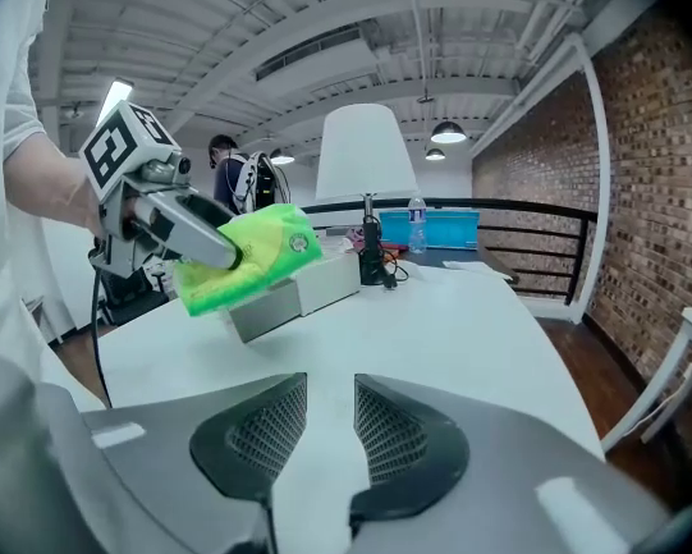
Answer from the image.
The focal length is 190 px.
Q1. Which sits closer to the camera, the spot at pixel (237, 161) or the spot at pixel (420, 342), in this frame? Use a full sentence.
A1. Comparing how far the spot at pixel (237, 161) and the spot at pixel (420, 342) are from the camera, the nearer is the spot at pixel (420, 342).

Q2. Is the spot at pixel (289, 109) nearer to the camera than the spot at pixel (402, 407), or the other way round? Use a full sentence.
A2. Between the spot at pixel (402, 407) and the spot at pixel (289, 109), the one that comes first in depth is the spot at pixel (402, 407).

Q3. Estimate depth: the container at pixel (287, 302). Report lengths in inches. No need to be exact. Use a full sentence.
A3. Looking through the camera, the container at pixel (287, 302) is about 12 inches away.

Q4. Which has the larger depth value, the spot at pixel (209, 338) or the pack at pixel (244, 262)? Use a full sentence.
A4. For the spot at pixel (209, 338) versus the pack at pixel (244, 262), the deeper object is the spot at pixel (209, 338).

